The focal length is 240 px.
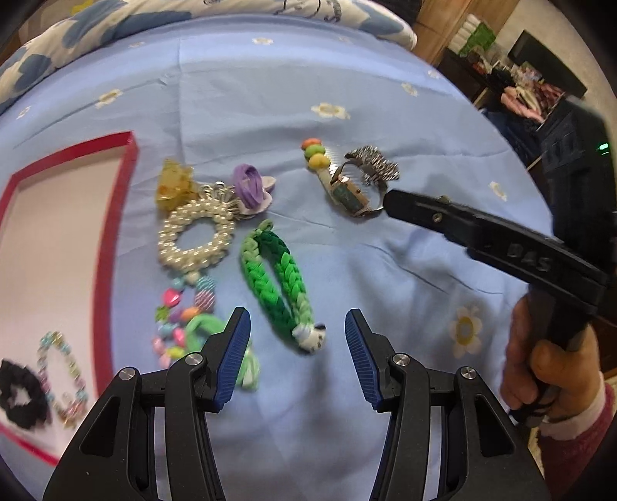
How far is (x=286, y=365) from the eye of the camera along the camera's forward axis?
0.142 metres

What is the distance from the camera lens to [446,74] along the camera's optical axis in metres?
1.180

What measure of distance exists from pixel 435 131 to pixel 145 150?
1.462ft

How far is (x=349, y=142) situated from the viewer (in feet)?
0.836

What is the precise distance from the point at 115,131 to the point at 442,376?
0.353 meters

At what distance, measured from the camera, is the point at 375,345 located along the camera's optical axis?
86 millimetres

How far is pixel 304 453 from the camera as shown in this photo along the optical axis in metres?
0.114

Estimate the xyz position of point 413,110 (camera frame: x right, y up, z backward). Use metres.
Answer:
(0.217, 0.271, -0.350)

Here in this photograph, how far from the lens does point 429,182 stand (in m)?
0.256

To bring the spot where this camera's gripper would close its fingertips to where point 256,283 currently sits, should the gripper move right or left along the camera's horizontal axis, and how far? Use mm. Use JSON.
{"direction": "left", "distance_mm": 27}

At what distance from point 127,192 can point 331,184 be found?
18.8cm

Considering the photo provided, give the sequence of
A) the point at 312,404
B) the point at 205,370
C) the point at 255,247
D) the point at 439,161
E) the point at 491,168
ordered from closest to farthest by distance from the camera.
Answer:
the point at 205,370, the point at 312,404, the point at 255,247, the point at 439,161, the point at 491,168

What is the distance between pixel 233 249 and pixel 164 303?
0.064m

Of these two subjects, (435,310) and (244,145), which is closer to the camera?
(435,310)

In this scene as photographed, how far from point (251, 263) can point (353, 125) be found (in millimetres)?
234

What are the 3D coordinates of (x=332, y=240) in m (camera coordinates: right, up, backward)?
(0.028, 0.011, -0.192)

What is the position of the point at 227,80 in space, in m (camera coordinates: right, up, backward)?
(-0.101, 0.248, -0.263)

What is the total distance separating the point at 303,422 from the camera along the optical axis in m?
0.125

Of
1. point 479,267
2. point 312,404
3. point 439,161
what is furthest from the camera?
point 439,161

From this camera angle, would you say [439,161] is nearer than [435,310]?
No

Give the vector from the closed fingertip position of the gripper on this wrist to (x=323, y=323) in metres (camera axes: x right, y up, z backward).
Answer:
(0.018, -0.013, -0.029)

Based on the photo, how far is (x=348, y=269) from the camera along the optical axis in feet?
0.598

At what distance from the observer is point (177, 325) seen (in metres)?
0.133

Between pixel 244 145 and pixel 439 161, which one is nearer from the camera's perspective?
pixel 244 145

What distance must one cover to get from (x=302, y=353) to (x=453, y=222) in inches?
4.73

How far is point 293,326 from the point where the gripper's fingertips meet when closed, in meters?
0.019

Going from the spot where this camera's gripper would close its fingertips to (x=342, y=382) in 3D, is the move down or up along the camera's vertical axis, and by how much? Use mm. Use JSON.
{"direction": "down", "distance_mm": 52}
